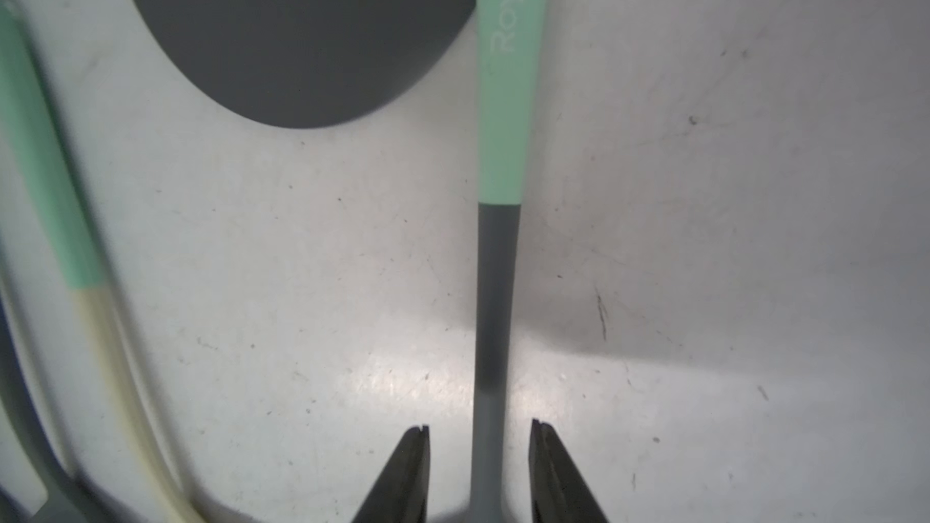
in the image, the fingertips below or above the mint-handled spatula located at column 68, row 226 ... below
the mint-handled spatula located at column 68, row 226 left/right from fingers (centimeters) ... left 17.3
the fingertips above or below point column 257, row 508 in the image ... above
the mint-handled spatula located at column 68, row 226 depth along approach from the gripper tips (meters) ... 0.069
